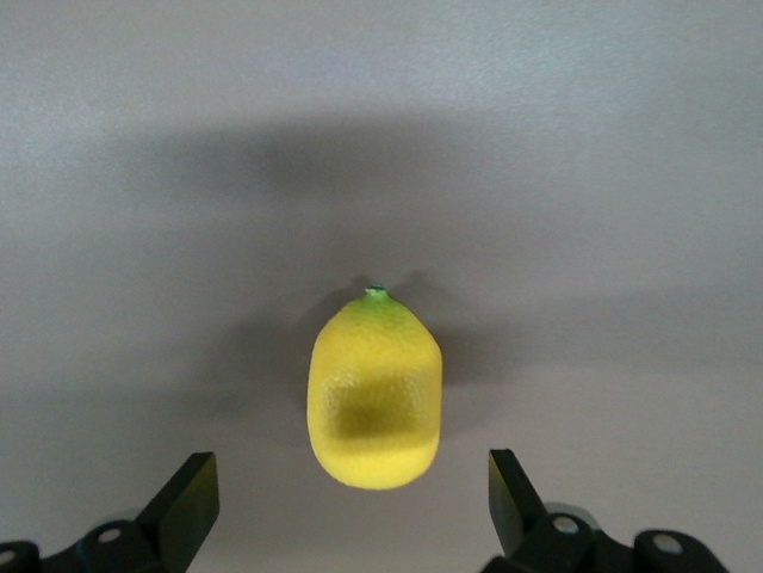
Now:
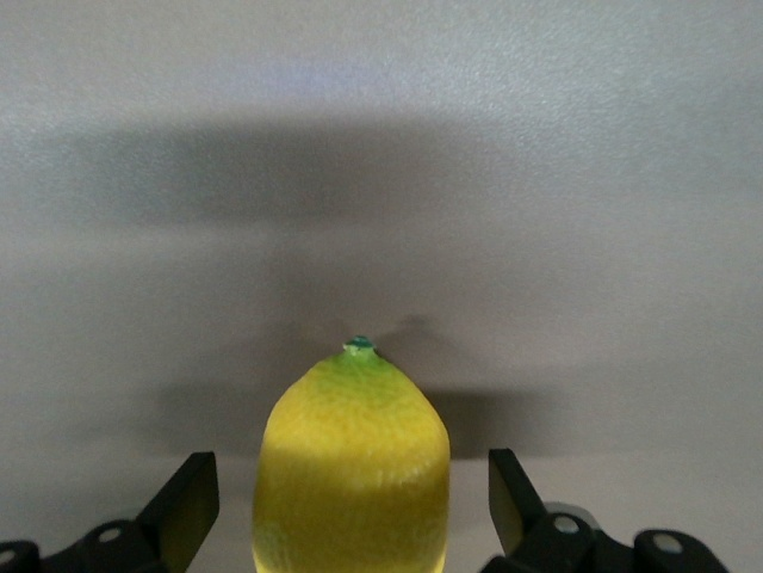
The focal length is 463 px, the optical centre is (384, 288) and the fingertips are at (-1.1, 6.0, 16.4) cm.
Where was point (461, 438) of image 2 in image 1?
[456, 363]
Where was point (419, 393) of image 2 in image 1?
[420, 324]
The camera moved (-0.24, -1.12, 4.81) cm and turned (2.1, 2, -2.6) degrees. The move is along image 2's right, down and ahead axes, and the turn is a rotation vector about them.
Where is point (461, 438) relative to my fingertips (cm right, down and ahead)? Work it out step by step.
Same point in image 1: (456, 363)
Lens distortion: small
With the camera's turn undone = (456, 363) rotated by (-2.1, -2, 2.6) degrees = (436, 383)
Shift in y = 383 - 438 = -55 px
Pixels from centre = 383 - 288 = 95 px
Depth = (focal length × move down - pixels from centre × move ahead) / shift = (463 × (-1.12) - 95 × 4.81) / (-55) = (-518.56 - 456.95) / (-55) = -975.51 / (-55) = 17.7 cm
Right of the camera = (x - centre x) × depth / focal length = (461 - 384) × 17.7 / 463 = 2.9 cm
Down from the camera = (y - centre y) × depth / focal length = (438 - 288) × 17.7 / 463 = 5.7 cm
Offset = (right, down, depth) - fingertips = (2.9, 5.7, 17.7) - (-1.1, 6.0, 16.4) = (4.0, -0.3, 1.3) cm
Between the fingers? maybe
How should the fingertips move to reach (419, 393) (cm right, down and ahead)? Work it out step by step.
Same point in image 1: (420, 324)
Lens distortion: small
With the camera's turn undone = (420, 324) rotated by (-2.1, -2, 2.6) degrees = (402, 342)
Shift in y = 342 - 393 = -51 px
Pixels from centre = 342 - 288 = 54 px
Depth = (focal length × move down - pixels from centre × move ahead) / shift = (463 × (-1.12) - 54 × 4.81) / (-51) = (-518.56 - 259.74) / (-51) = -778.3 / (-51) = 15.3 cm
Right of the camera = (x - centre x) × depth / focal length = (419 - 384) × 15.3 / 463 = 1.2 cm
Down from the camera = (y - centre y) × depth / focal length = (393 - 288) × 15.3 / 463 = 3.5 cm
Offset = (right, down, depth) - fingertips = (1.2, 3.5, 15.3) - (-1.1, 6.0, 16.4) = (2.3, -2.5, -1.1) cm
Between the fingers? no
